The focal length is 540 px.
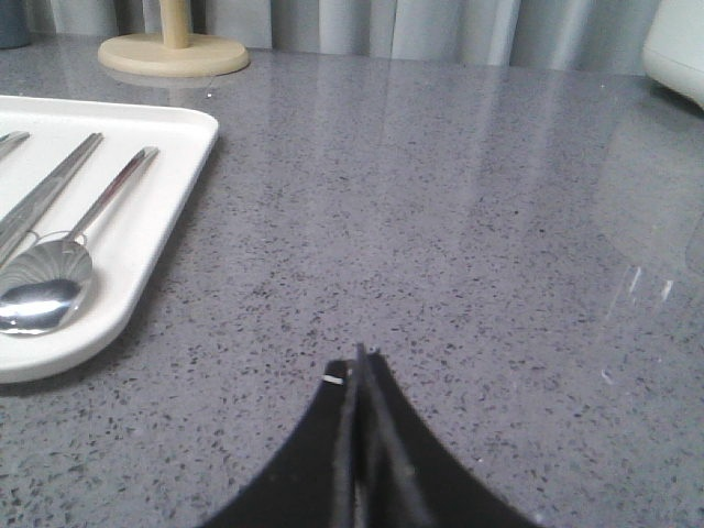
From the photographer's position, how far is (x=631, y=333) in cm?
23.6

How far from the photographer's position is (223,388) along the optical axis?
0.629 ft

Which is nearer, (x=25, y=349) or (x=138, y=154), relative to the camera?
(x=25, y=349)

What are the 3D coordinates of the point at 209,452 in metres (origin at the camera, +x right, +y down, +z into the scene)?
(-0.043, 0.062, 0.169)

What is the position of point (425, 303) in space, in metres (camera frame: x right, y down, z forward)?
(0.034, 0.023, 0.243)

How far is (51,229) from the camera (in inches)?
10.69

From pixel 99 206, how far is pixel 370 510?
236 mm

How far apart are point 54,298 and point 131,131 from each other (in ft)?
0.665

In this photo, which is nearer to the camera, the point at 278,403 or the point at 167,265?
the point at 278,403

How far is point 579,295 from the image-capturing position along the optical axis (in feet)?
0.847

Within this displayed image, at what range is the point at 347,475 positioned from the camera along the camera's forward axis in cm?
7.2

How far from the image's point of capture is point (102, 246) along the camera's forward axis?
261 millimetres

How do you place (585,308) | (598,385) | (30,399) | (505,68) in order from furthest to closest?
(505,68) → (585,308) → (598,385) → (30,399)

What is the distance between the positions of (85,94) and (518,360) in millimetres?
412

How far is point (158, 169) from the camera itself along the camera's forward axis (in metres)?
0.337

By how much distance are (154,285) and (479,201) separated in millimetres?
198

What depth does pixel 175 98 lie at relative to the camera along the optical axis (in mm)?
463

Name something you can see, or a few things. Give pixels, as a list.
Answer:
- tray (166, 210)
